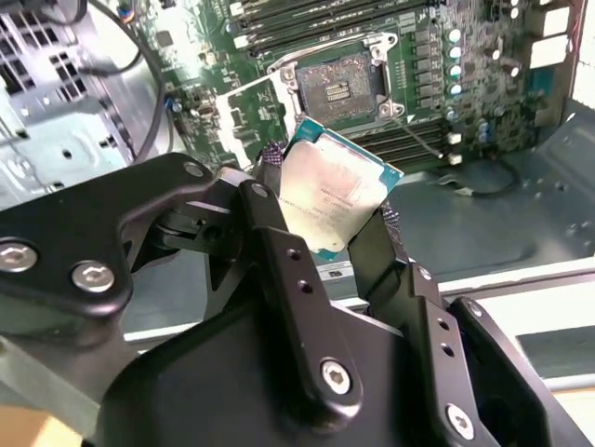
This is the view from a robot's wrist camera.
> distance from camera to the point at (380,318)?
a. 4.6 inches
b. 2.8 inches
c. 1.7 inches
a
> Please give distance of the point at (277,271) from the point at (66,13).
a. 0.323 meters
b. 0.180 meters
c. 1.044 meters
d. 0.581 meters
a
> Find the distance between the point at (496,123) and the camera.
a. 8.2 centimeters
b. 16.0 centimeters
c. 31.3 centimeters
c
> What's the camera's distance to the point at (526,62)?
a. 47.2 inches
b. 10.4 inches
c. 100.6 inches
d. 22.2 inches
b
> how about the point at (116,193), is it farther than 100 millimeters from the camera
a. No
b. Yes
a
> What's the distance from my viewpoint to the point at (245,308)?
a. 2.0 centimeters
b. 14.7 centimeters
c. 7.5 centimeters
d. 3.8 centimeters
c
